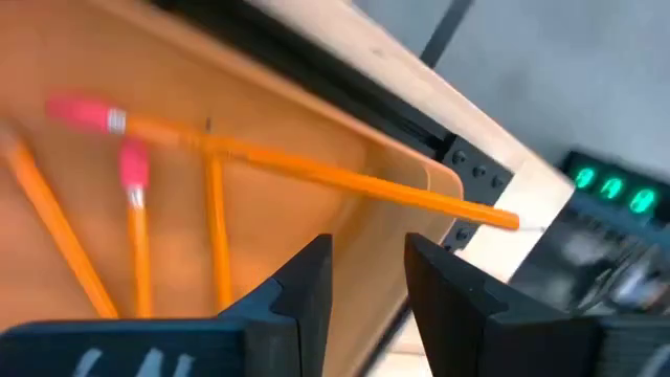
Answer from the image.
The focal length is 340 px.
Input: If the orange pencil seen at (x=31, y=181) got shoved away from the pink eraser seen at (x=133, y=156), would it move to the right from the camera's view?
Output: No
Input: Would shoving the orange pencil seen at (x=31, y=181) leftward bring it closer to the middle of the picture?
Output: No
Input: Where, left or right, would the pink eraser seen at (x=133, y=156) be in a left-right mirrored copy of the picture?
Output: Right
